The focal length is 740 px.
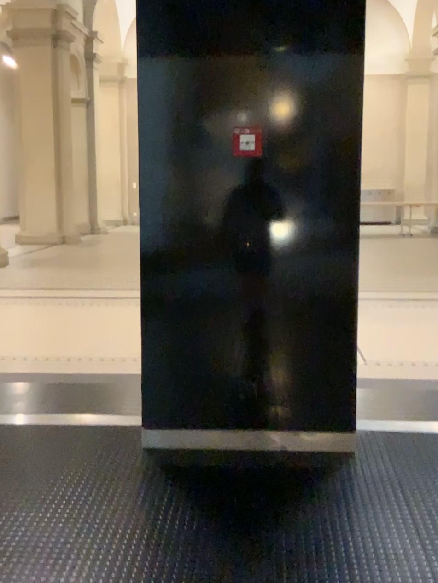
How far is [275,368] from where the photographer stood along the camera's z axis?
349cm

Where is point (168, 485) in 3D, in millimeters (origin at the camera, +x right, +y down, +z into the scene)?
(-218, 842, 3229)

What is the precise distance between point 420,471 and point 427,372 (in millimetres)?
1490

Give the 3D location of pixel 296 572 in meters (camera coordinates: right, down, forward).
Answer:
(0.27, 0.97, 2.58)

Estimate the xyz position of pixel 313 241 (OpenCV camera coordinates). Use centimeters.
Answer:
(43, -23, 339)

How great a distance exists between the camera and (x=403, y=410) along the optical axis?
416 cm

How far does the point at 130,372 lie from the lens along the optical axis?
471 centimetres

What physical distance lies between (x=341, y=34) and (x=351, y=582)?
224cm

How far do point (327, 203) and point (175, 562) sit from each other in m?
1.67

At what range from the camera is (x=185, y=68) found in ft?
10.9

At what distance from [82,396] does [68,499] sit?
1.52 metres

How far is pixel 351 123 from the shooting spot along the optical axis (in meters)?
3.33

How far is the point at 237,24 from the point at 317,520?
2.15 metres

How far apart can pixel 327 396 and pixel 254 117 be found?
134 centimetres

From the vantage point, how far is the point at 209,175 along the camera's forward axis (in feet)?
11.1

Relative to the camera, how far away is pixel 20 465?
340cm

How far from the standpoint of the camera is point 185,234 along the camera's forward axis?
3.41 m

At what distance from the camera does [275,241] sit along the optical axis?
3.40 meters
